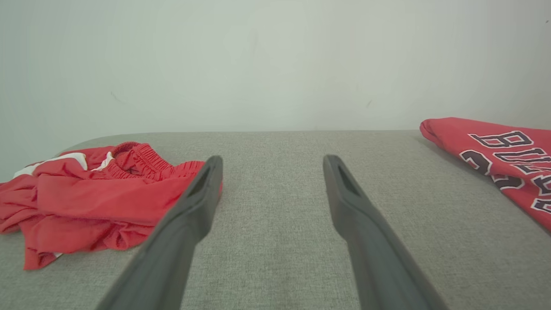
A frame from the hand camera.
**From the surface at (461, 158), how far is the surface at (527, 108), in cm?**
roughly 52.9 centimetres

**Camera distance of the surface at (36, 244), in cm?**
roughly 20.5 centimetres

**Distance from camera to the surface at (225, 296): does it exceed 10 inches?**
no

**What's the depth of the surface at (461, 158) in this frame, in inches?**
roughly 13.0 inches

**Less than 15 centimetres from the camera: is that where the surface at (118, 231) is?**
no

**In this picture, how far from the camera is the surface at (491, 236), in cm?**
roughly 23.6 centimetres

